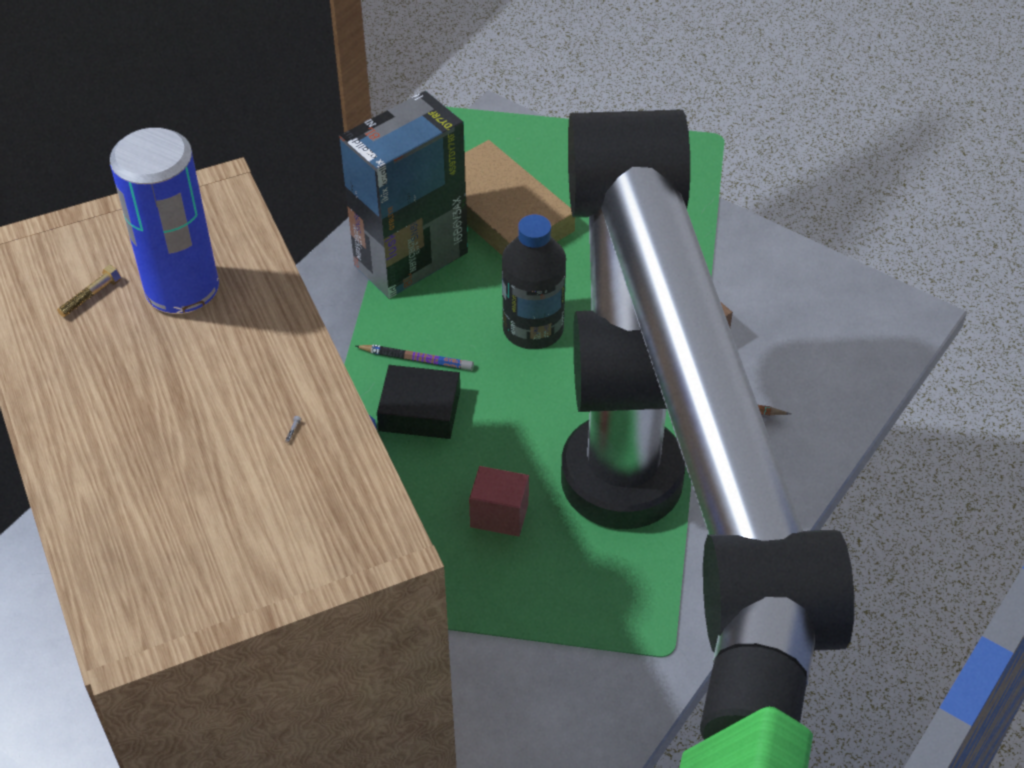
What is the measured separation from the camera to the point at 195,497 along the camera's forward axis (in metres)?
1.024

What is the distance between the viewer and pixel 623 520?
1.396 metres

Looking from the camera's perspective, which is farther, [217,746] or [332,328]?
[332,328]

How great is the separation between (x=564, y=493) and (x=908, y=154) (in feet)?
5.582

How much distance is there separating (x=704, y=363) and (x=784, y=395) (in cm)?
35.7

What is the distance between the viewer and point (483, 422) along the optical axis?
4.882 ft

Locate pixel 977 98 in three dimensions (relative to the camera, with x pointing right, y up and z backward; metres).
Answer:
(0.881, 0.541, -3.000)

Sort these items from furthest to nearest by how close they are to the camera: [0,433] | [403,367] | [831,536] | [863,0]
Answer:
[863,0] → [0,433] → [403,367] → [831,536]

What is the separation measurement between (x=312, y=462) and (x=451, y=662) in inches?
13.70

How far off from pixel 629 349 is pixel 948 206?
1.709m

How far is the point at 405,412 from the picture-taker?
145.9 centimetres

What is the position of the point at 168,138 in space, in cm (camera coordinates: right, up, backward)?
(-22.7, 16.2, -104.5)

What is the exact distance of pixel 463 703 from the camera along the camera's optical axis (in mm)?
1304

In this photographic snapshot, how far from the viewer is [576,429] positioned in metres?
1.441

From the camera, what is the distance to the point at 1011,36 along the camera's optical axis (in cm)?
311.8

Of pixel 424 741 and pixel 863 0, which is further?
pixel 863 0

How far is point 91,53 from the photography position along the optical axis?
1582 millimetres
